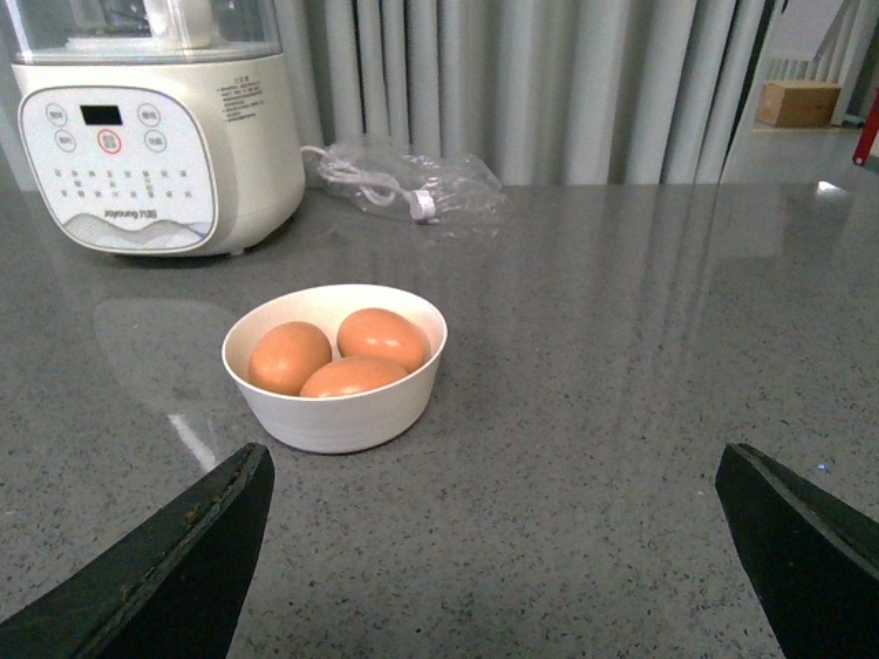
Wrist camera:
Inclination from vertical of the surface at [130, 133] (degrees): 3
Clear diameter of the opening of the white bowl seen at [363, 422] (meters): 0.108
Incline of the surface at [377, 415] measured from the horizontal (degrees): 76
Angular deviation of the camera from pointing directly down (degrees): 60
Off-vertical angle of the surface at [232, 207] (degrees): 9
